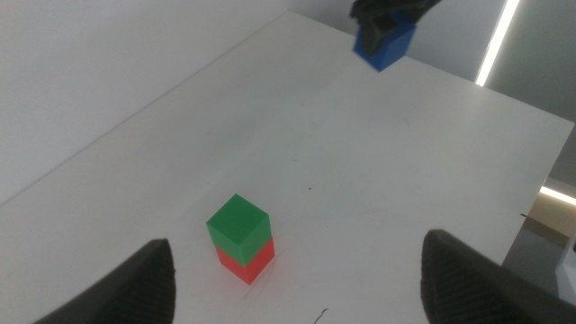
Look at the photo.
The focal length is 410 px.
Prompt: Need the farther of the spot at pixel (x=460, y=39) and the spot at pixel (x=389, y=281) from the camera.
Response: Farther: the spot at pixel (x=460, y=39)

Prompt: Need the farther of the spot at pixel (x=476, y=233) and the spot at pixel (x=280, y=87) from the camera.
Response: Farther: the spot at pixel (x=280, y=87)

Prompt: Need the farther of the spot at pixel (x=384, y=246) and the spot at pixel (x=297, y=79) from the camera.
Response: Farther: the spot at pixel (x=297, y=79)

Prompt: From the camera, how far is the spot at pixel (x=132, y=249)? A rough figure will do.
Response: Looks like 582 mm.

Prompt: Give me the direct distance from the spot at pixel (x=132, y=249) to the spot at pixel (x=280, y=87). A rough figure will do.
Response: Straight line: 394 mm.

